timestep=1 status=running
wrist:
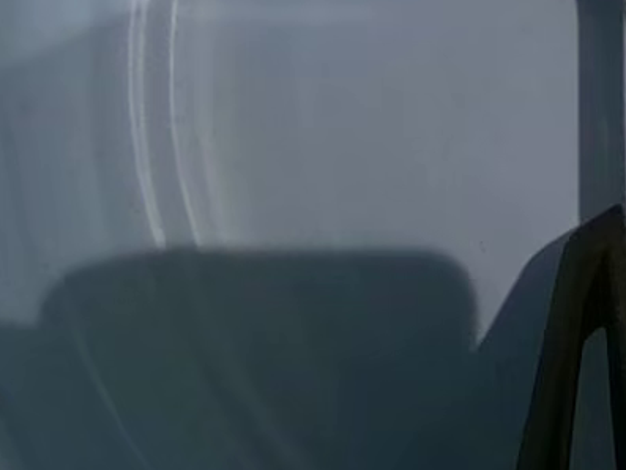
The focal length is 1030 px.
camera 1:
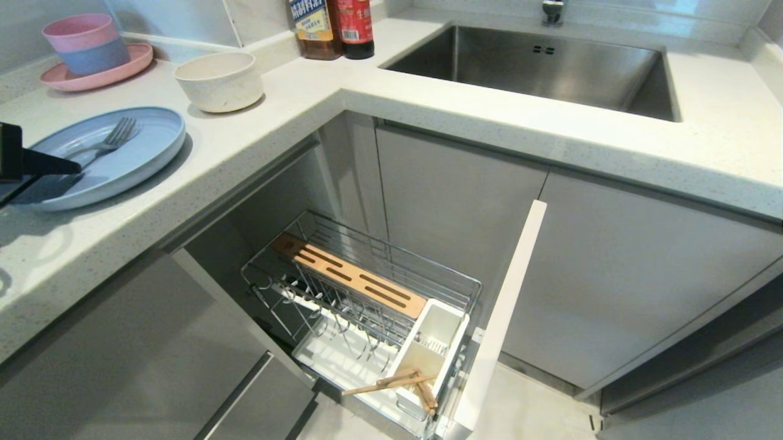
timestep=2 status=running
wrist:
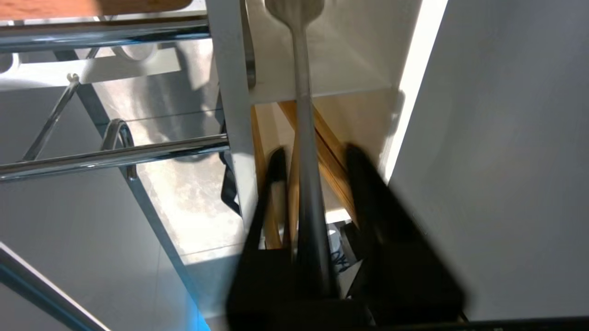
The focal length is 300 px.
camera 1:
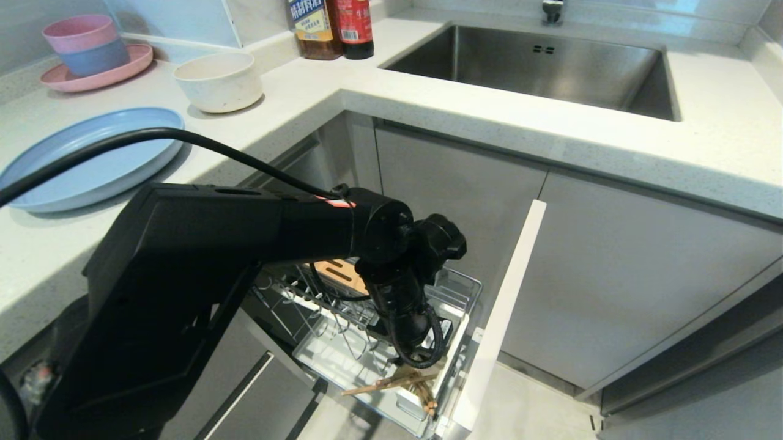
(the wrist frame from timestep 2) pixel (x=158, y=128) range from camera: 799 millimetres.
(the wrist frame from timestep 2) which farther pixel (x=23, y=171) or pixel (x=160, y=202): Pixel (x=160, y=202).
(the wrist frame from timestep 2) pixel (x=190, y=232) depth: 1088 millimetres.
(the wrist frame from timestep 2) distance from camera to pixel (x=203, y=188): 962 millimetres.
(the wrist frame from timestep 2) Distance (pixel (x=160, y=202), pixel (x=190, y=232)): 185 millimetres.
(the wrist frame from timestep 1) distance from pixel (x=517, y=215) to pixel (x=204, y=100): 41 millimetres.
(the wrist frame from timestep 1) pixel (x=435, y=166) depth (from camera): 133 millimetres.
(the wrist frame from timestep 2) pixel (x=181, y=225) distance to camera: 1055 millimetres.
